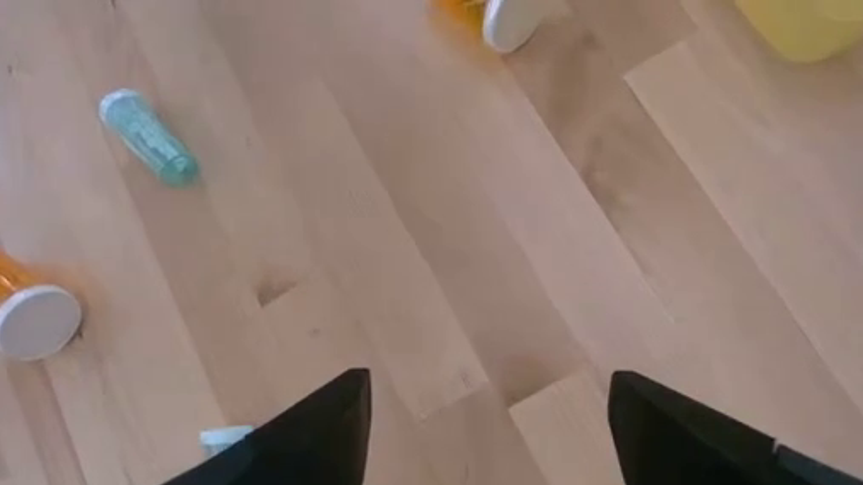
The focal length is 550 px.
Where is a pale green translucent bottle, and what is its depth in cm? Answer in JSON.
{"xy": [126, 113], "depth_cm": 33.0}
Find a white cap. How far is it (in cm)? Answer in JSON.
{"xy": [40, 315], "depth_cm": 30.9}
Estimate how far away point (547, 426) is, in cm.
27.9
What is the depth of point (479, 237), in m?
0.300
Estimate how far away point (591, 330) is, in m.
0.282
